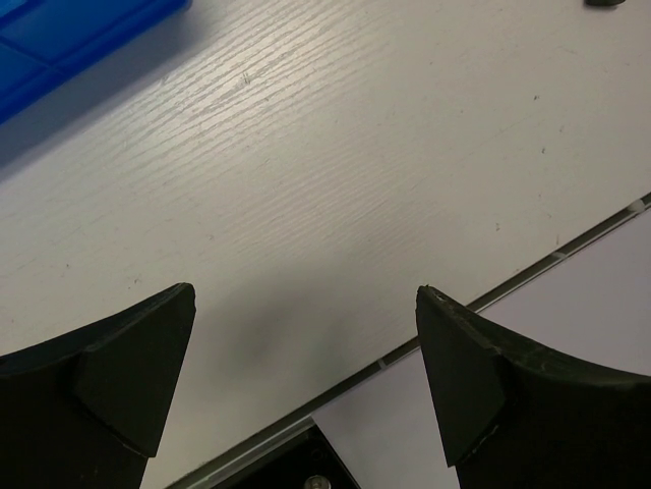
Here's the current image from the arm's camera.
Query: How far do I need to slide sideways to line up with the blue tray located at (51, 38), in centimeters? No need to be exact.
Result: 12 cm to the left
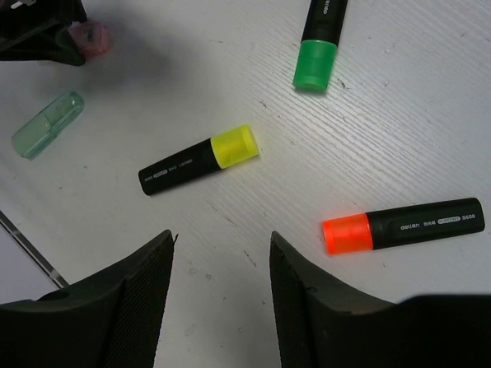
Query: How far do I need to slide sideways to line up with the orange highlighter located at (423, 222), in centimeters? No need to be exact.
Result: 14 cm to the right
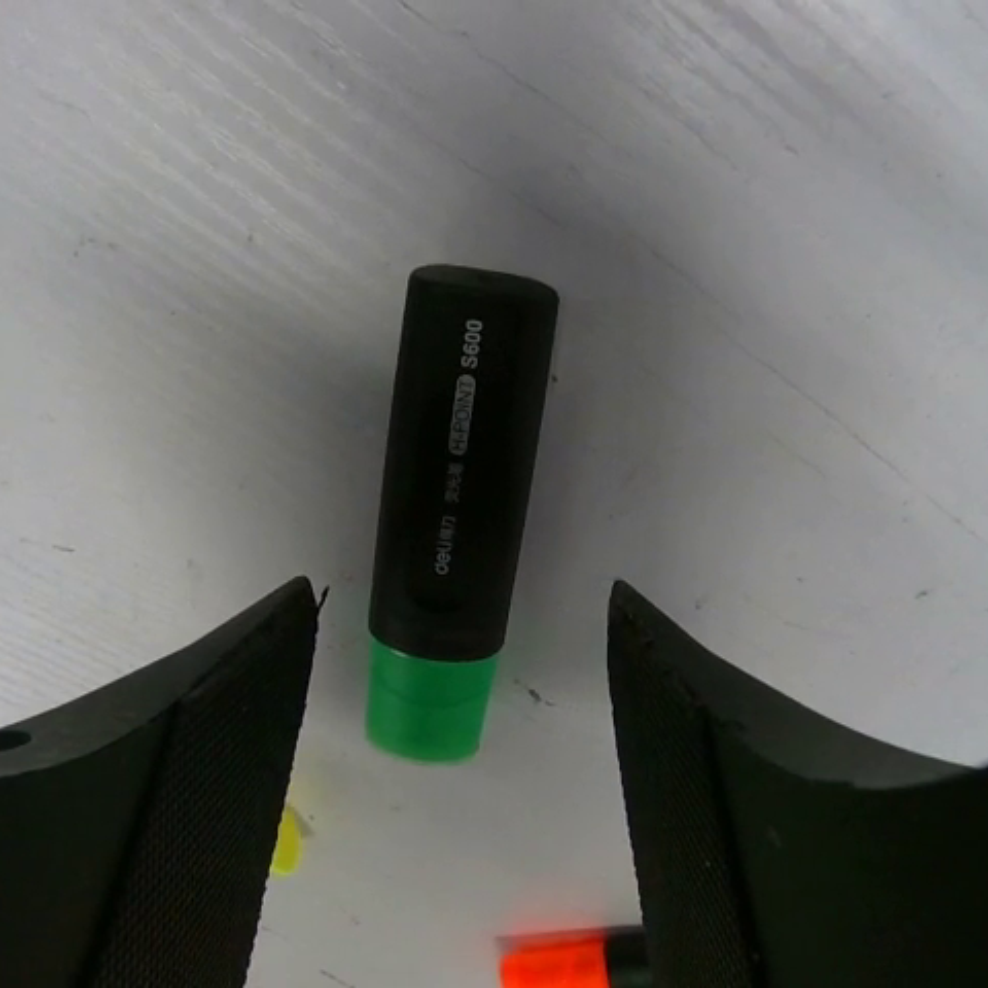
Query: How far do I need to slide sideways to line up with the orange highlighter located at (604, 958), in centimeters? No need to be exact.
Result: 4 cm to the right
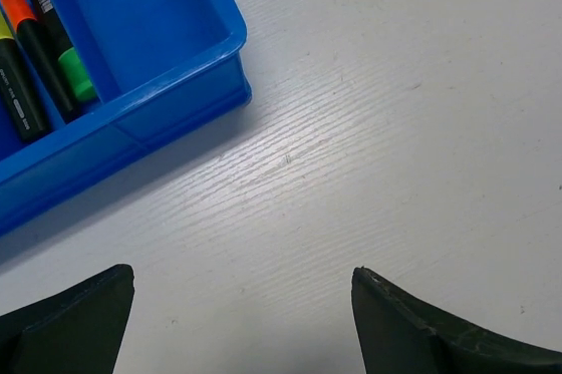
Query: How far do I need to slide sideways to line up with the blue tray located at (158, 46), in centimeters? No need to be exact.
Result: 7 cm to the left
